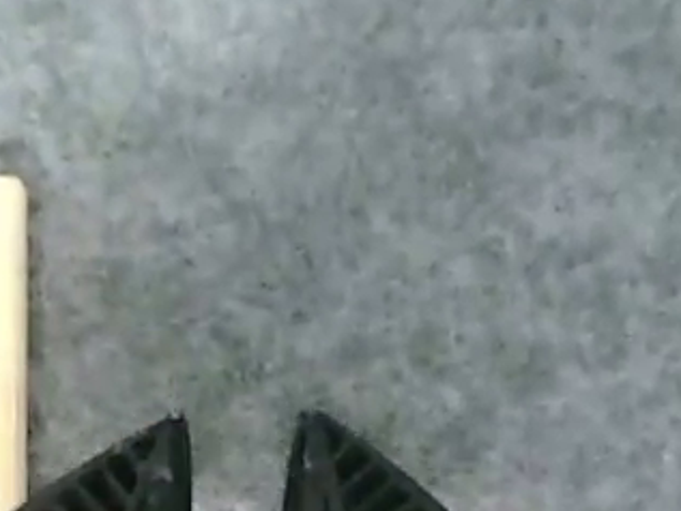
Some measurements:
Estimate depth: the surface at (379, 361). The estimated depth of the surface at (379, 361) from the camera is 11.9 cm.
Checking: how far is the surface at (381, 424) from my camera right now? Looking through the camera, the surface at (381, 424) is about 12.0 cm away.
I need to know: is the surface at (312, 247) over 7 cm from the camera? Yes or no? Yes.
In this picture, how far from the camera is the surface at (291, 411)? The distance from the camera to the surface at (291, 411) comes out to 12.0 cm.
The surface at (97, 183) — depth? In this image, the depth of the surface at (97, 183) is roughly 11.7 cm.
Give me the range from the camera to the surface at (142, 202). In this image, the depth of the surface at (142, 202) is roughly 11.8 cm.
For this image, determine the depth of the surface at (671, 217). From the viewpoint of this photo, the surface at (671, 217) is 11.5 cm away.
